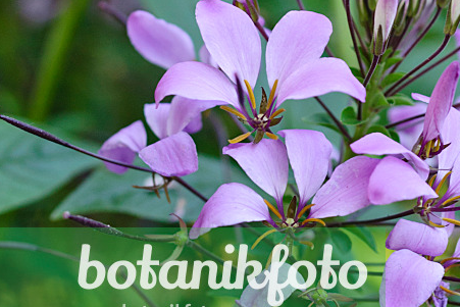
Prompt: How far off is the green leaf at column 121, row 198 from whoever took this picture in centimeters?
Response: 25.5 centimeters

